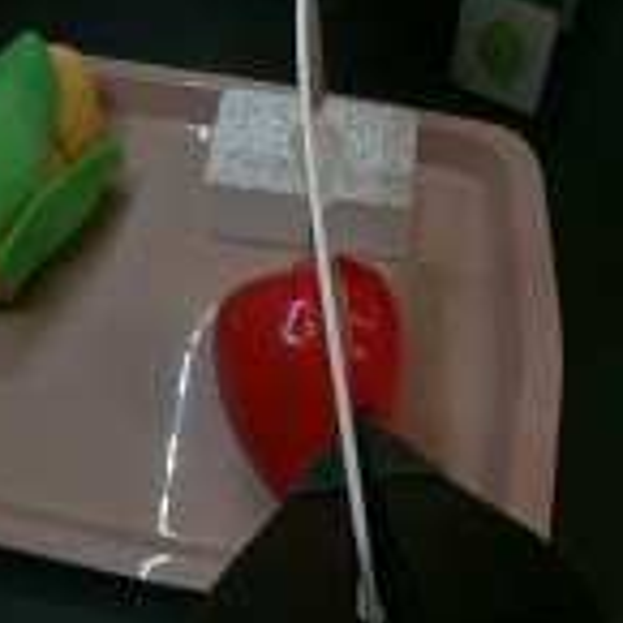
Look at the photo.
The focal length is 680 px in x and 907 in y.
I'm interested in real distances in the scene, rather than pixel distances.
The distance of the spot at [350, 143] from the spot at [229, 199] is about 0.046 m.
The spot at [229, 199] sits 0.247 m from the camera.
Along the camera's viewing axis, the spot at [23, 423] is 0.229 m out.
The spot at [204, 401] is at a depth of 0.231 m.
